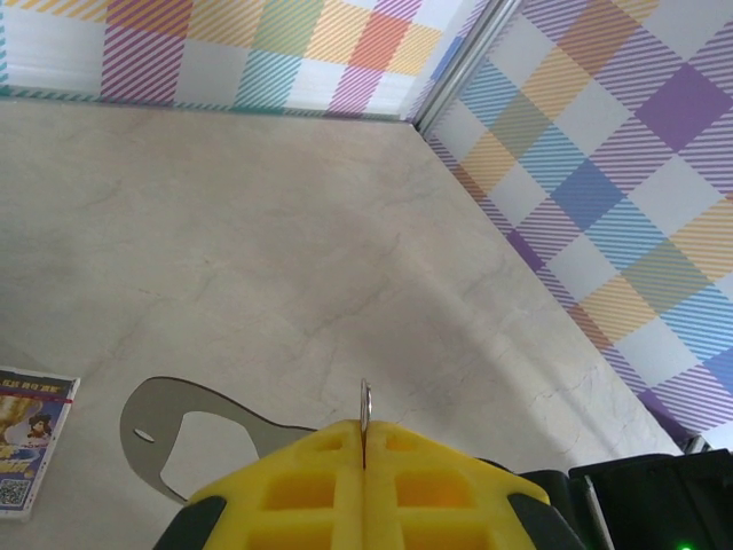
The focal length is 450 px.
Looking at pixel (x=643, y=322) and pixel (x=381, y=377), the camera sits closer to pixel (x=381, y=377).
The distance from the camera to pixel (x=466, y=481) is 6.8 cm.
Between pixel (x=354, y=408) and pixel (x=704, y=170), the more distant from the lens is pixel (x=704, y=170).
